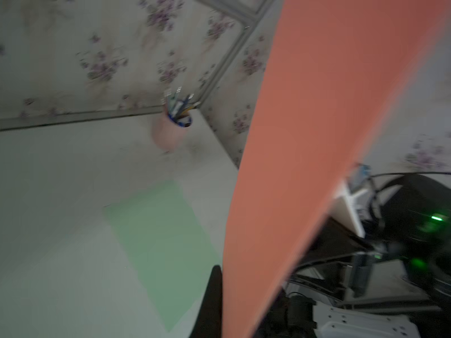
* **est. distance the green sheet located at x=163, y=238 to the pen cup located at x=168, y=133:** 291 mm
